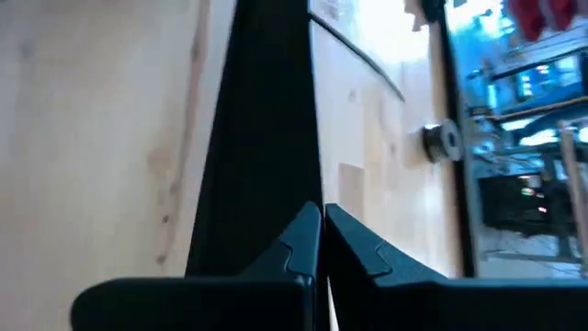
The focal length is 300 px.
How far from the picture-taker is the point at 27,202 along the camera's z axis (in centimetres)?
15.6

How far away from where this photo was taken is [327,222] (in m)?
0.090

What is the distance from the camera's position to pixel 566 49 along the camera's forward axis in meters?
3.025

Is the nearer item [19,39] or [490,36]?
[19,39]

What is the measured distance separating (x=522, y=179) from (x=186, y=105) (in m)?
3.498

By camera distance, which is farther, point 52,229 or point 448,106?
point 448,106

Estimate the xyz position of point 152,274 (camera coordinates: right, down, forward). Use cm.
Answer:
(-9.1, 7.0, 19.0)

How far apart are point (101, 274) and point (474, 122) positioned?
3.951 m

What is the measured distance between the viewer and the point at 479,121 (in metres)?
3.366

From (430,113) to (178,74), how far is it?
43.9 cm

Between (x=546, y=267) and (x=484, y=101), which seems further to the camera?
(x=484, y=101)

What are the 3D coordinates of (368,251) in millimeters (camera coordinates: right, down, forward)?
(17, 20, 69)

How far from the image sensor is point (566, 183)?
264.6 centimetres

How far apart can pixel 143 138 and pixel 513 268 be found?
3.780 metres

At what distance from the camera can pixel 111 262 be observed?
177mm

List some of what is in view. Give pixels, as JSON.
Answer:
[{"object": "flat black strip", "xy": [262, 119]}]

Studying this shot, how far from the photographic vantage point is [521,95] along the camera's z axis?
319.2 cm

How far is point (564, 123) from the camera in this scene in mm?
2871
